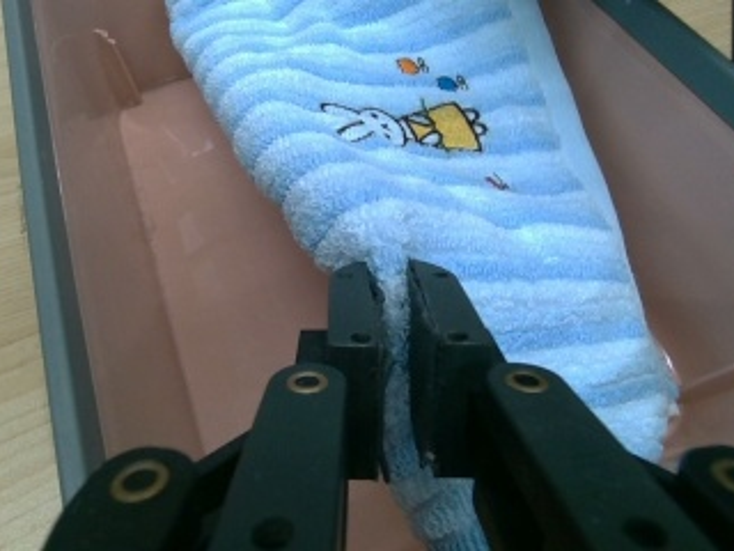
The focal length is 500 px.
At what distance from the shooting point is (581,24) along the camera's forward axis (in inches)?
7.35

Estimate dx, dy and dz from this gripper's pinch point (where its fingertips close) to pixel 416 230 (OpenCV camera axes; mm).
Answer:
(9, -18, 11)

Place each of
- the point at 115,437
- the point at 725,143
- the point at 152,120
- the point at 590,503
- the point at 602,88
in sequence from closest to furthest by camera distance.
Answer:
the point at 590,503 < the point at 115,437 < the point at 725,143 < the point at 602,88 < the point at 152,120

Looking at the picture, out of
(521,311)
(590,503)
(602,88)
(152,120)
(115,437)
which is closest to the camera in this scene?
(590,503)

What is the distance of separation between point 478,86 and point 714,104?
7.2cm

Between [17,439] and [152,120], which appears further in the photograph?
[152,120]

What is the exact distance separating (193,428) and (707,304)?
180 mm

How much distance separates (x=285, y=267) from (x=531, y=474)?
157 mm

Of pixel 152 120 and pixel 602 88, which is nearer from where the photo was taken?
pixel 602 88

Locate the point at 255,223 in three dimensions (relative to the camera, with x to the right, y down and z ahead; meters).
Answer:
(-0.048, -0.022, 0.213)

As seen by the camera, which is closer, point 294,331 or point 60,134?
point 60,134

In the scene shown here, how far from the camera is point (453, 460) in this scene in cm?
8.2

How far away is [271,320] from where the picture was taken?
19.2 cm

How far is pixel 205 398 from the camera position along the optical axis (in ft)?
0.58

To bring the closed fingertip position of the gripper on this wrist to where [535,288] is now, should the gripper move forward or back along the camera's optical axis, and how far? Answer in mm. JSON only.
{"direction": "forward", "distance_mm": 23}

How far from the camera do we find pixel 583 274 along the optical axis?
0.14 meters

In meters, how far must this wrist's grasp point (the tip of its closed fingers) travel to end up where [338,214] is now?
0.03

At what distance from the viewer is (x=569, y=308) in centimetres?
13.6

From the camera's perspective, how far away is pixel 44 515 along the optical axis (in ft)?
0.51

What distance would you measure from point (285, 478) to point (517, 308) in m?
0.09

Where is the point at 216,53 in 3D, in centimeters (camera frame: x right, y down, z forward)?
(-4.9, -7.3, 15.9)

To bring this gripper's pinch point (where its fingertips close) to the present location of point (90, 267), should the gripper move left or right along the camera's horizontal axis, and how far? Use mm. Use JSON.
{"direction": "left", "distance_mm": 71}

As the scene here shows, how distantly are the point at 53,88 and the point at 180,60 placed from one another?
0.11m

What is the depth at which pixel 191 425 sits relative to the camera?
0.17m

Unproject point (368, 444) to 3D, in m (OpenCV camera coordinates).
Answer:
(0.000, 0.027, 0.079)

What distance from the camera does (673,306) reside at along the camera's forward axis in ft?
0.61

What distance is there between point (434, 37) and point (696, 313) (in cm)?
13.7
